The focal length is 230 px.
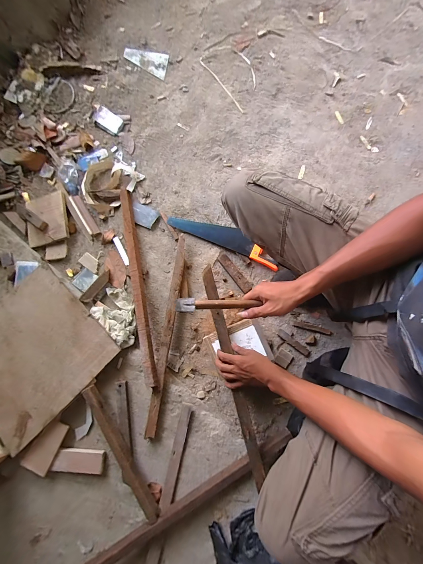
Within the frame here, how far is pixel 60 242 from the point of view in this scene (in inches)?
30.83

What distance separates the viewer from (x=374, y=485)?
0.370m

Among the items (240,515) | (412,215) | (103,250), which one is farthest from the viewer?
(103,250)

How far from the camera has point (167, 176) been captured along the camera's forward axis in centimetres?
84.0

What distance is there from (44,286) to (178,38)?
1.100 metres

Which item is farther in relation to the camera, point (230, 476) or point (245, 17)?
point (245, 17)

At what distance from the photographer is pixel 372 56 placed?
914mm

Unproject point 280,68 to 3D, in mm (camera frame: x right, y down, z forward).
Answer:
(269, -835, 909)

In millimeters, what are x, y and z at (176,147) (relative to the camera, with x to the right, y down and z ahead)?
(-130, -501, 865)

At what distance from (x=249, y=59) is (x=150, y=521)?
1.547 meters

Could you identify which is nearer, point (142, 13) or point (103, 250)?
point (103, 250)

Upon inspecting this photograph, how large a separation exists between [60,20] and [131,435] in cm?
157.6

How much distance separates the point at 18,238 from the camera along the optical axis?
786 mm

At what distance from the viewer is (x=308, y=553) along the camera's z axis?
371mm

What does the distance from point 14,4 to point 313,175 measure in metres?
1.237

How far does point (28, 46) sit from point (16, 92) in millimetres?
196

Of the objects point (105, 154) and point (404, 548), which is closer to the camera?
point (404, 548)

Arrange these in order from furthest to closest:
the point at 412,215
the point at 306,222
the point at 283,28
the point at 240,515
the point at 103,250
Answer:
1. the point at 283,28
2. the point at 103,250
3. the point at 240,515
4. the point at 306,222
5. the point at 412,215

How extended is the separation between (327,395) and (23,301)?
834 millimetres

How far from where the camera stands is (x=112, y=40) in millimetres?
941

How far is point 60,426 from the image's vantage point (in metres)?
0.640

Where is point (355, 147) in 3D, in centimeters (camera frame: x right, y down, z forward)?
(52.0, -48.7, 83.9)

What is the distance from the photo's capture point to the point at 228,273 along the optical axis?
75.9cm
